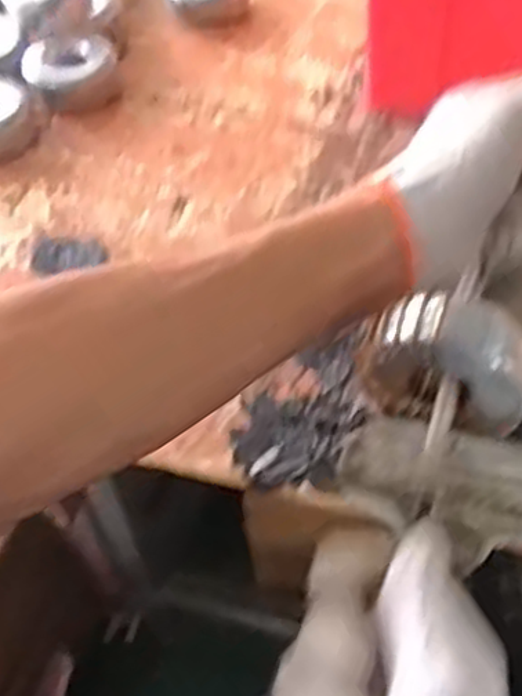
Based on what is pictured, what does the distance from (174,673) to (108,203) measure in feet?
2.544

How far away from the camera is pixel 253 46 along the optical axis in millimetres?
840

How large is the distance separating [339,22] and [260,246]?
526mm

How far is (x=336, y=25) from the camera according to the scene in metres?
0.859

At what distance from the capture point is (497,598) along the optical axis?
3.728ft

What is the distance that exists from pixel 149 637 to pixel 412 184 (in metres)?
1.027

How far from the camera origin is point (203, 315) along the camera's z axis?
0.389 meters

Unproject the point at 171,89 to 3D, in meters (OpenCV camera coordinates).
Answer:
(-0.072, -0.217, 0.812)

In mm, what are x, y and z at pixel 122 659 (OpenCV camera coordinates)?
(-194, 441, 1288)

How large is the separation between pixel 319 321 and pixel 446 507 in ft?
0.337

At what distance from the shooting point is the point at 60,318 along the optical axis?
0.368 m

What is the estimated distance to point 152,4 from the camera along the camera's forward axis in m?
0.866

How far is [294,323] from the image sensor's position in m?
0.411

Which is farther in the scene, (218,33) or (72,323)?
(218,33)

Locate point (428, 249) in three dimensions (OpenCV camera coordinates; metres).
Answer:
(0.080, -0.046, 0.431)

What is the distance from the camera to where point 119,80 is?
32.03 inches

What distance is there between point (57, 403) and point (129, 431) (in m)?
0.035

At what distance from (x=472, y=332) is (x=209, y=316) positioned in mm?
113

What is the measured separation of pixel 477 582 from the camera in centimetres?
115.4

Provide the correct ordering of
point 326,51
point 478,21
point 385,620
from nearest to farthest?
point 385,620, point 478,21, point 326,51

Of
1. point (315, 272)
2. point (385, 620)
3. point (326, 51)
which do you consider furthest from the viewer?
point (326, 51)

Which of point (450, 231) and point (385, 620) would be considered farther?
point (450, 231)

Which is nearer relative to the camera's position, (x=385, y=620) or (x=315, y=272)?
(x=385, y=620)
